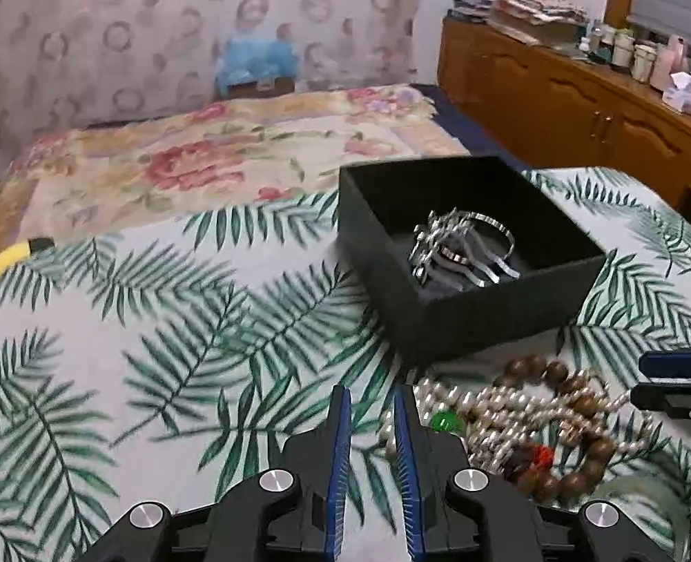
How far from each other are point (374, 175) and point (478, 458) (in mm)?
189

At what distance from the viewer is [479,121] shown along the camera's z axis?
1920mm

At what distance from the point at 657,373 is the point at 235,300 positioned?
0.265 metres

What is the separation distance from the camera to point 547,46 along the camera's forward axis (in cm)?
142.0

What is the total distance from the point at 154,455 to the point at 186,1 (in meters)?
1.979

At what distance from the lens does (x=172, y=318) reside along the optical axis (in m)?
0.248

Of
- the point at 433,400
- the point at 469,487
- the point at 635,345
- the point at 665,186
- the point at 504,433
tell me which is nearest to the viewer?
the point at 469,487

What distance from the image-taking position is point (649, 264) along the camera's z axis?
304 millimetres

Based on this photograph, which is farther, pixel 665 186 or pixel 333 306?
pixel 665 186

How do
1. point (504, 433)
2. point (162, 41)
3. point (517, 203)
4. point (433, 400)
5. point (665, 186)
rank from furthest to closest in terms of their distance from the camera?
point (162, 41)
point (665, 186)
point (517, 203)
point (433, 400)
point (504, 433)

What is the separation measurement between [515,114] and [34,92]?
2.225 m

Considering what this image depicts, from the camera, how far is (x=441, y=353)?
0.223 metres

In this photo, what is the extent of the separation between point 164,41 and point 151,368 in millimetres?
1918

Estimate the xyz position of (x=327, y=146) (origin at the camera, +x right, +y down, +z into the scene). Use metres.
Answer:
(-0.050, -0.356, 1.083)

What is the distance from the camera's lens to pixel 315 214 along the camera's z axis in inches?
13.04

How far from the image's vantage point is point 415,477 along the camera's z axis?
81 millimetres

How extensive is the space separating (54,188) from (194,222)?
87.2 centimetres

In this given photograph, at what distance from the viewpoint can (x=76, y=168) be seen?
0.985m

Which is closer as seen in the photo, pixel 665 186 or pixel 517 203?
pixel 517 203

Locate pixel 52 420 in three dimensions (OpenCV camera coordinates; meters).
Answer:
(-0.167, 0.076, 0.188)

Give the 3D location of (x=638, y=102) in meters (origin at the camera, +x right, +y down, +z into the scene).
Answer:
(0.943, -0.596, 1.054)

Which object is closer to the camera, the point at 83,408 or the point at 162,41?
the point at 83,408

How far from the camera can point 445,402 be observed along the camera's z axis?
0.659 ft
